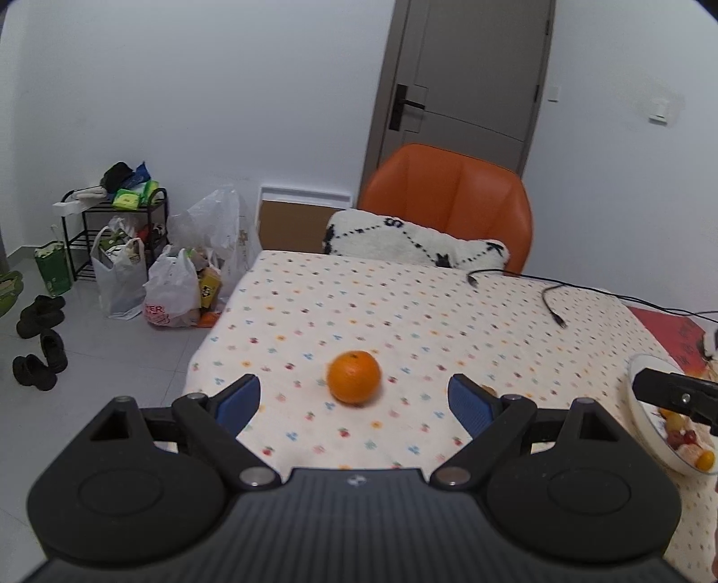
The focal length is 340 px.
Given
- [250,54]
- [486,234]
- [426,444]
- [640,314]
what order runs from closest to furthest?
[426,444]
[640,314]
[486,234]
[250,54]

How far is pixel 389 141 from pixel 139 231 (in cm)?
130.1

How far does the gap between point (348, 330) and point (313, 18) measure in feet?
5.115

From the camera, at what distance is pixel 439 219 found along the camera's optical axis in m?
0.912

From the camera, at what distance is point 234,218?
1.365 meters

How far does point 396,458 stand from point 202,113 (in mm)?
1672

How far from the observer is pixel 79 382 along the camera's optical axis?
0.950 meters

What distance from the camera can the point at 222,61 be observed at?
1.179 meters

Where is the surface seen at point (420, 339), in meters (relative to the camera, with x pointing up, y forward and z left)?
(-0.041, 0.345, -0.066)

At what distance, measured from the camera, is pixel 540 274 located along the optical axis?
57.51 inches

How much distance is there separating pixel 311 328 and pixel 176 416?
246 millimetres

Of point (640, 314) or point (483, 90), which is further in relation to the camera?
point (483, 90)

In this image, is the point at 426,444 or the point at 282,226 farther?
the point at 282,226

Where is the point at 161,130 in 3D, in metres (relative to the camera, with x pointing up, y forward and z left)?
(0.848, 1.304, 0.978)

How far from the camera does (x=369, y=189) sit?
869mm

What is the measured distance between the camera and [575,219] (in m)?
1.220

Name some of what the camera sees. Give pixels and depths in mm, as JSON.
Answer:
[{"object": "orange chair", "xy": [448, 197], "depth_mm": 892}, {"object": "desk", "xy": [404, 309], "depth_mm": 390}, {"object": "black rack", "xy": [117, 224], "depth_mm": 1288}, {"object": "grey tiled floor", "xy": [112, 358], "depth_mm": 1103}, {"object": "white cushion", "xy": [404, 242], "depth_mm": 807}, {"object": "grey door", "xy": [466, 76], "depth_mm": 1319}]

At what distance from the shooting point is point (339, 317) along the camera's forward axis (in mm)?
355
